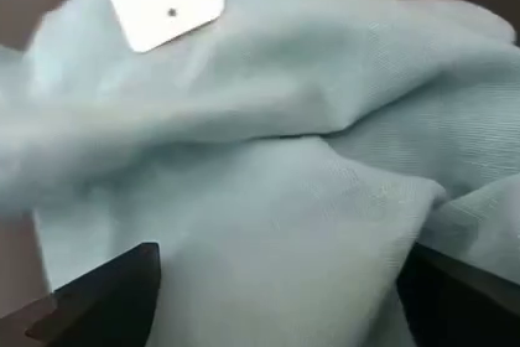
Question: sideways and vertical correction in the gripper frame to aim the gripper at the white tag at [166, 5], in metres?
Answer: 0.038 left, 0.068 up

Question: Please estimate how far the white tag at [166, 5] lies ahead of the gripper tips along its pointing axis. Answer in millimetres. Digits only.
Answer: 60

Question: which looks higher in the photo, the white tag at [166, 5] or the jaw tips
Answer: the white tag at [166, 5]

